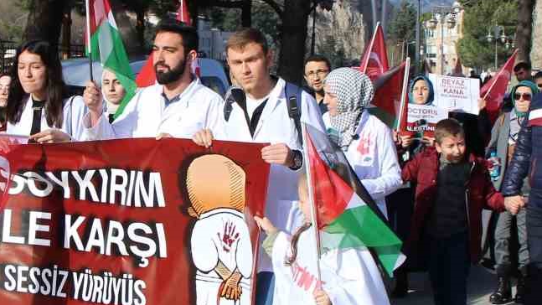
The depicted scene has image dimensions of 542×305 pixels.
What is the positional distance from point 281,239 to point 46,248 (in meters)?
1.51

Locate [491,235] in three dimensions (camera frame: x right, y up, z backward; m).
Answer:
(1.95, -0.73, -10.10)

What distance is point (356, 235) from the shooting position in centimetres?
470

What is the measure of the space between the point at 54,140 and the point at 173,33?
0.83 m

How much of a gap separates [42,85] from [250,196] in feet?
5.07

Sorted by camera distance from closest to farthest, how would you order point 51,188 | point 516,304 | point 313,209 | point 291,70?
point 313,209 < point 51,188 < point 516,304 < point 291,70

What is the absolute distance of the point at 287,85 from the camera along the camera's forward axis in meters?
5.30

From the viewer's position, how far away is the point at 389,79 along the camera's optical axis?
9.32 metres

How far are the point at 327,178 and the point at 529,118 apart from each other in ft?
9.69

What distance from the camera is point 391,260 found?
4.89 meters

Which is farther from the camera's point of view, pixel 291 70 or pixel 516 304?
pixel 291 70

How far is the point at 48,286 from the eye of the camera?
585 cm

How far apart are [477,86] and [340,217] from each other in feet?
22.7

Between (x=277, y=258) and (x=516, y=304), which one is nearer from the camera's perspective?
(x=277, y=258)

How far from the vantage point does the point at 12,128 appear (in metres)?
6.18

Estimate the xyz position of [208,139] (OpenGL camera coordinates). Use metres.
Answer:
(-0.28, 0.06, -5.18)

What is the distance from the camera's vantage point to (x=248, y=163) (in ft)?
16.8

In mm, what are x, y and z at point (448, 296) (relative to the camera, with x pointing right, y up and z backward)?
(1138, -921, -7333)

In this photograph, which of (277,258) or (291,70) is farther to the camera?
(291,70)

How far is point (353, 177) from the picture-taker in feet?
15.7

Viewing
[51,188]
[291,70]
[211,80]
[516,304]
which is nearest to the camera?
[51,188]

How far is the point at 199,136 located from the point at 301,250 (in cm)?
76

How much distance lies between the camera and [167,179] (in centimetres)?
544
